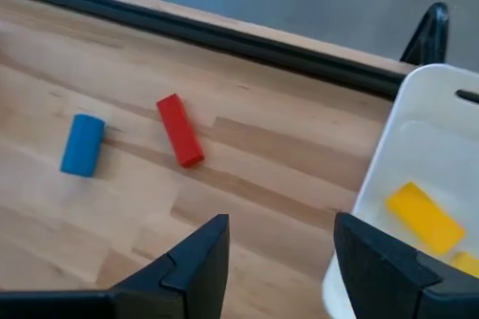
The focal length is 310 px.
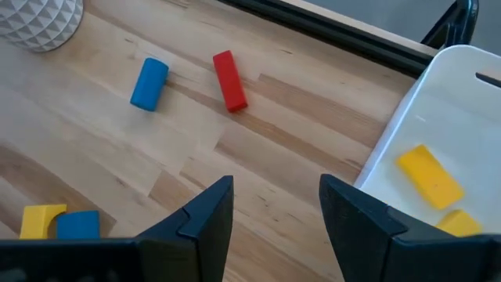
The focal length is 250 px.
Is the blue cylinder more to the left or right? Left.
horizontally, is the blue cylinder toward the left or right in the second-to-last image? Left.
